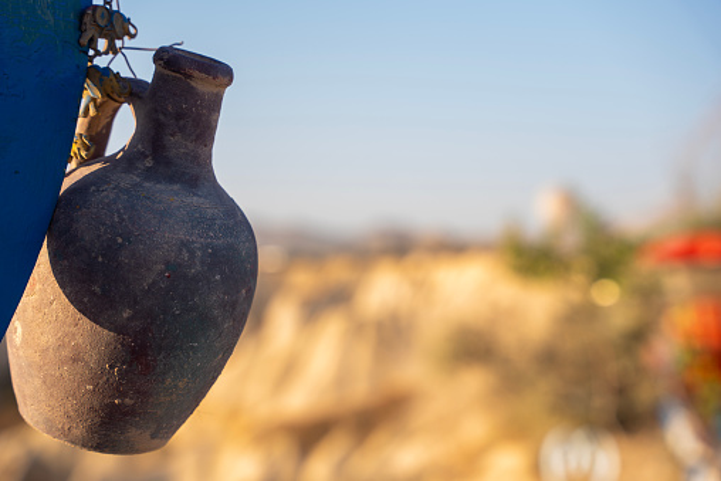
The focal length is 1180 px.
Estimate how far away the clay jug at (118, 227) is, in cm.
82.3
